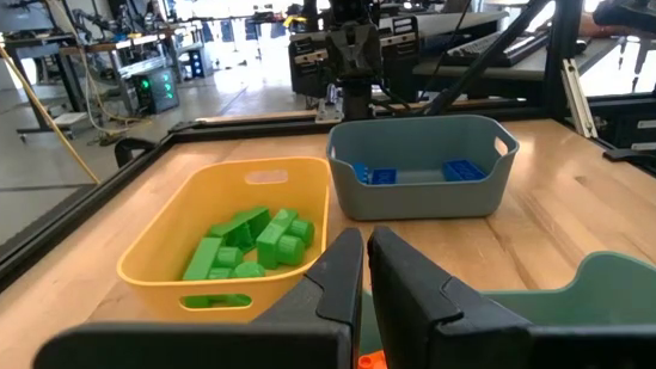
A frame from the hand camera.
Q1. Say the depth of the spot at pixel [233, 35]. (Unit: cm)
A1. 518.2 cm

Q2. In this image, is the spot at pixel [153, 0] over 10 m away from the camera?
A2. no

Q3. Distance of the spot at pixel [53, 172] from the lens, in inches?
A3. 123.4 in

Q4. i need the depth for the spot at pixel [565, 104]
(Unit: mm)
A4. 695 mm

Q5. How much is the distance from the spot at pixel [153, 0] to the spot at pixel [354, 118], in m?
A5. 4.935 m

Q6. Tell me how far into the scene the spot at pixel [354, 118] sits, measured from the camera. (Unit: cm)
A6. 74.1 cm

